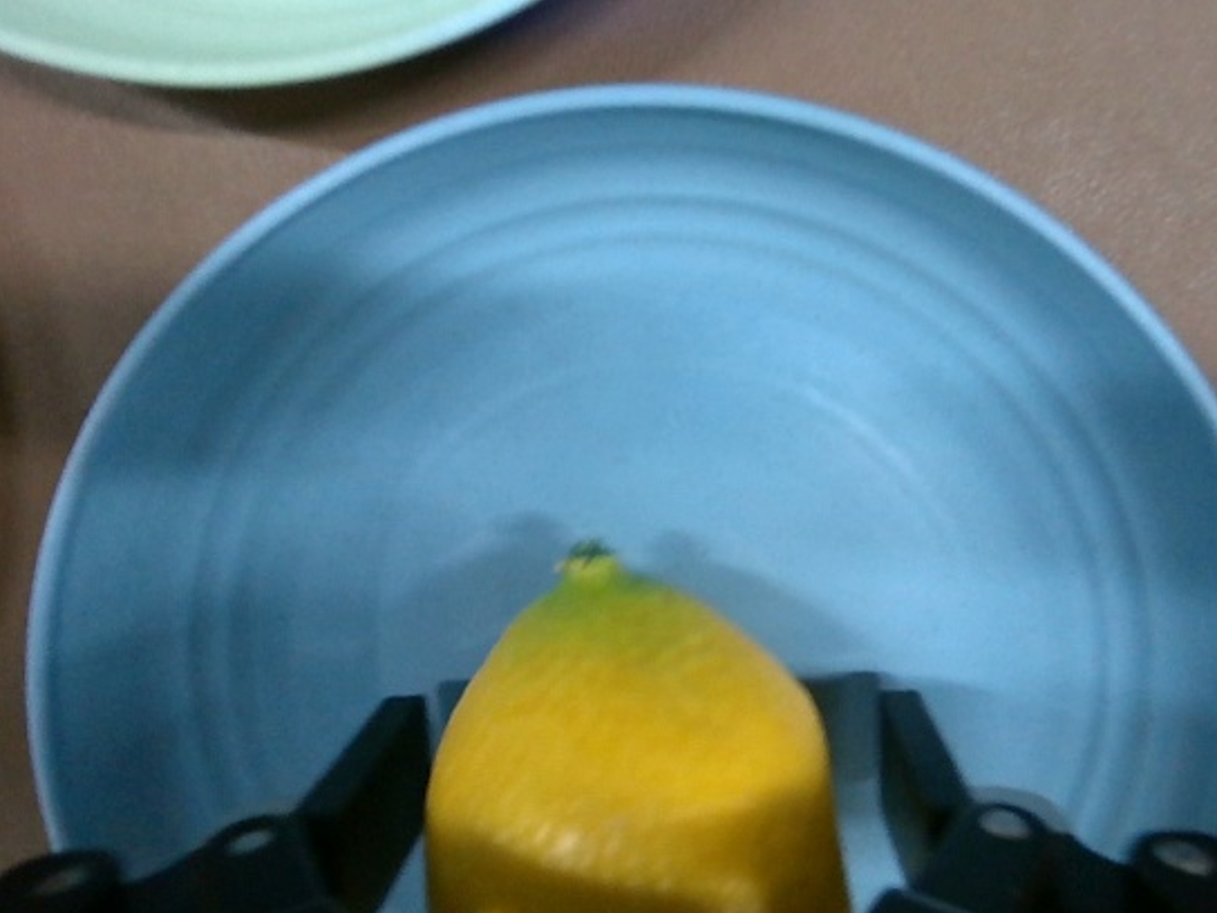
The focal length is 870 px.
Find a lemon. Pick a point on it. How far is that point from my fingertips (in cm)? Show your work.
Where the fingertips would meet: at (655, 712), depth ≈ 16.4 cm
Lemon: at (634, 773), depth ≈ 10.8 cm
Forward = object depth − fingertip depth = 10.8 − 16.4 = -5.6 cm
Right of the fingertips ≈ 0.1 cm
Down from the fingertips ≈ -1.3 cm
Total distance = √(forward² + right² + down²) = √((-5.6)² + 0.1² + (-1.3)²) = 5.7 cm
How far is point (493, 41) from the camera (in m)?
0.15
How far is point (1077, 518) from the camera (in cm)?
14.2
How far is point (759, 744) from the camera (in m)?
0.12
